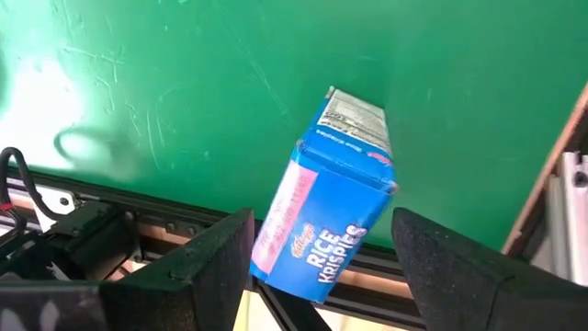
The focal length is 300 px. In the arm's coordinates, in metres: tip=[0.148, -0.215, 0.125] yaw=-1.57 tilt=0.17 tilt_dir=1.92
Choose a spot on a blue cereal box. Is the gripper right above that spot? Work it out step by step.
Blue cereal box: pixel (335, 189)
Going straight down, the gripper lands at: (324, 220)
Offset right in the image ~ 0.004 m
Offset up in the image ~ 0.015 m
Image right, in the arm's axes = (cos(yaw), sin(yaw)) = (cos(-1.57), sin(-1.57)) = (0.001, -1.000)
Image up, in the arm's axes = (-sin(yaw), cos(yaw)) = (1.000, 0.001)
Move = offset right * image right + offset up * image up = 0.004 * (0.001, -1.000) + 0.015 * (1.000, 0.001) = (0.015, -0.004) m
Target = tip + move = (0.148, -0.215) + (0.015, -0.004) = (0.163, -0.219) m
Length of the move = sqrt(0.015**2 + (-0.004)**2) = 0.016 m
Lined up (within 0.02 m)? 0.016 < 0.02, so yes
